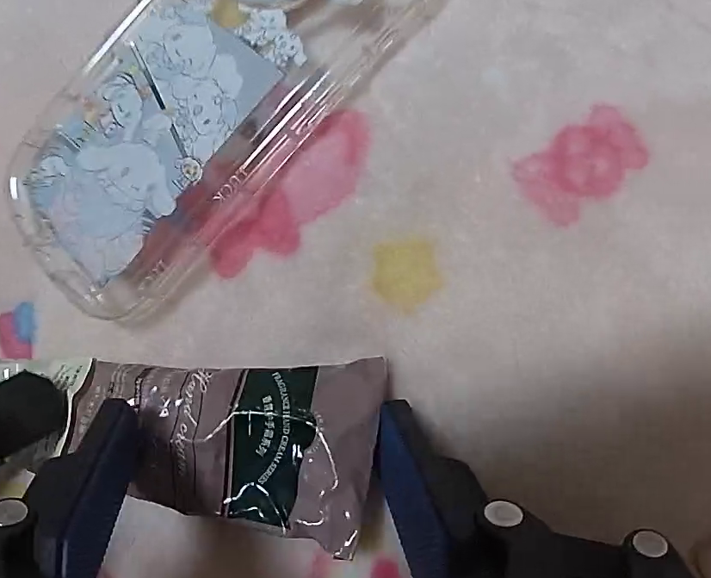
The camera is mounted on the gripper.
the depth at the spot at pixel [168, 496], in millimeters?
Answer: 115 mm
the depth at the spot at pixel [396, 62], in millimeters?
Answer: 136 mm
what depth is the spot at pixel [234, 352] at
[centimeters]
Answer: 13.4 cm
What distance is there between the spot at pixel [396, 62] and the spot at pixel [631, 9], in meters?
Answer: 0.071 m
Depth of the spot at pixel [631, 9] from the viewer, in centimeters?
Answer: 11.9 cm
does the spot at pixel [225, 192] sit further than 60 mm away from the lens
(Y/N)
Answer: Y
